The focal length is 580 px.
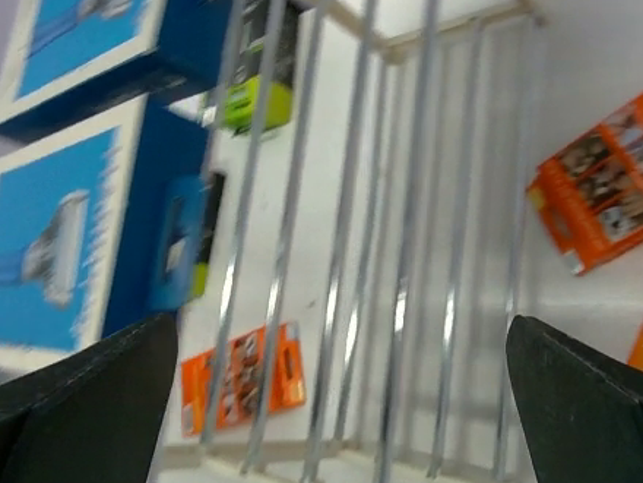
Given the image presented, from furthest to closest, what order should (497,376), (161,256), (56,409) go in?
(497,376), (161,256), (56,409)

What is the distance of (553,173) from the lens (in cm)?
48.7

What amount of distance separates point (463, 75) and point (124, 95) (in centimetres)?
42.8

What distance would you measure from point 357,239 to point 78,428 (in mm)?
562

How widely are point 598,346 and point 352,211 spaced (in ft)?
1.007

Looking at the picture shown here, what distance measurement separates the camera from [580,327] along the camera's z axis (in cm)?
46.4

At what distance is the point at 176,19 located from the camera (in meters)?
0.232

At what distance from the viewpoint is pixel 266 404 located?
42.7 cm

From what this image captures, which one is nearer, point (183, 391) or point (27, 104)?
point (27, 104)

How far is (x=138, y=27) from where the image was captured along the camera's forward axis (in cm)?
23.8

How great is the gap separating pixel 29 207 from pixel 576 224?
396 mm

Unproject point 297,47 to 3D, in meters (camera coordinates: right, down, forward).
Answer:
(-0.033, -0.269, 0.802)

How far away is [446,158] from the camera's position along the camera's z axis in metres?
0.593

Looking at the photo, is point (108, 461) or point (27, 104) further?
point (27, 104)

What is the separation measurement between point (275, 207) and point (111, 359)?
65.6 cm

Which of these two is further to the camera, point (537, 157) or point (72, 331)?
point (537, 157)

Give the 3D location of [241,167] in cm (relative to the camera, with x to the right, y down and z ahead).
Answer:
(-11.3, -10.5, 82.8)

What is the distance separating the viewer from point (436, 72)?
0.628 metres

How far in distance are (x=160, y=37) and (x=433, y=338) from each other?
0.409m

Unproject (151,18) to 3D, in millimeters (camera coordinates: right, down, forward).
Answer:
(-68, -89, 231)

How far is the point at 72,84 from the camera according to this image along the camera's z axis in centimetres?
27.2

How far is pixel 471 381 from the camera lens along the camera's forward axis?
0.518 m

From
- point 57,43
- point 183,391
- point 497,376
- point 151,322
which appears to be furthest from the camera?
point 183,391
